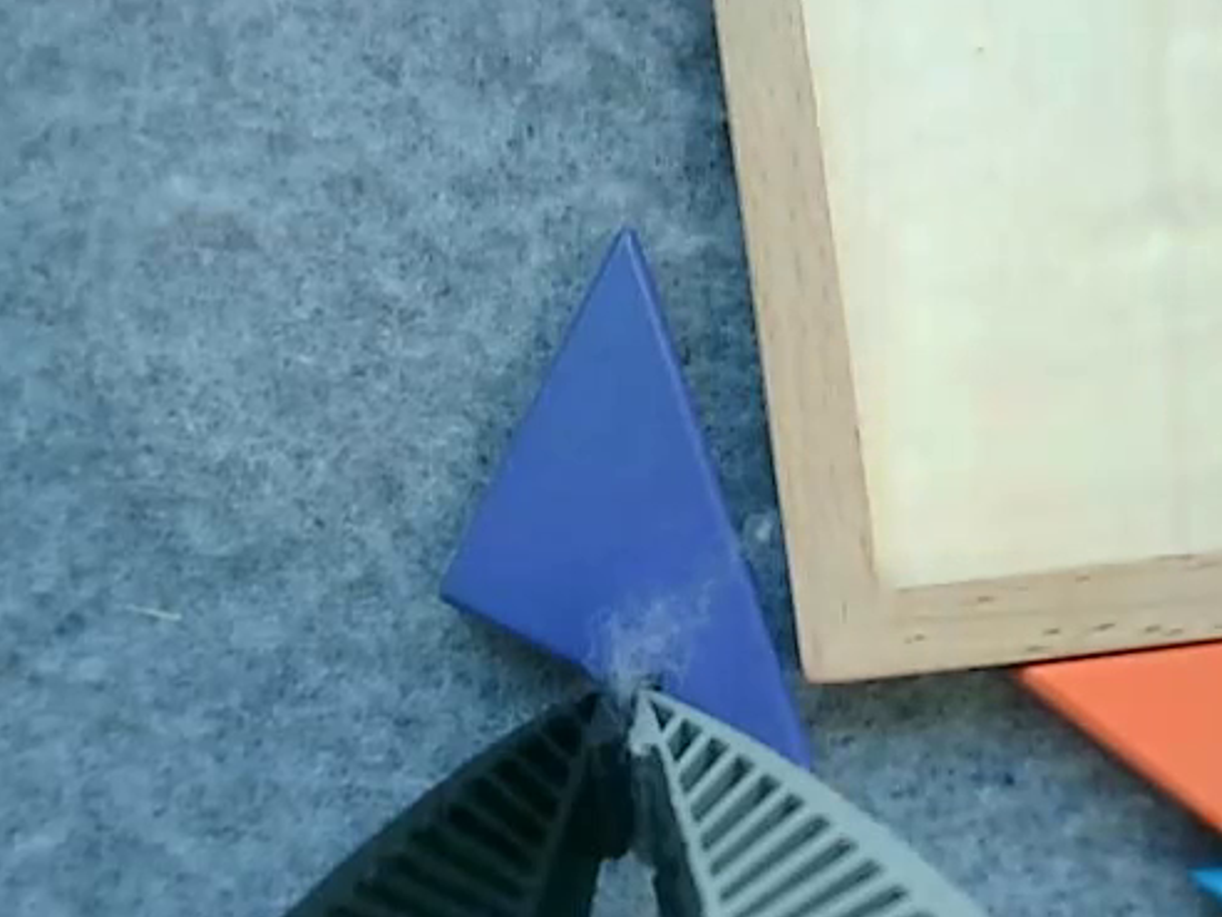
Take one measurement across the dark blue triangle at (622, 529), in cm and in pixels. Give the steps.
Real span ≈ 3.2 cm
Edges: (444, 589), (721, 496)
Apparent span = √((721 − 444)² + (589 − 496)²) = 292 px
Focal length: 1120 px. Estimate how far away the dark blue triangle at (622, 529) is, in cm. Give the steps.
Distance = focal length × real span ÷ apparent span = 1120 × 3.2 ÷ 292 = 12.3 cm
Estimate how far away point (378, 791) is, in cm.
13.0
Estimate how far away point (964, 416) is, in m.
0.12
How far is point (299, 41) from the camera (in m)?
0.14
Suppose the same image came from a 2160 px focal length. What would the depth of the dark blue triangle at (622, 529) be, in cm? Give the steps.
Distance = focal length × real span ÷ apparent span = 2160 × 3.2 ÷ 292 = 23.7 cm
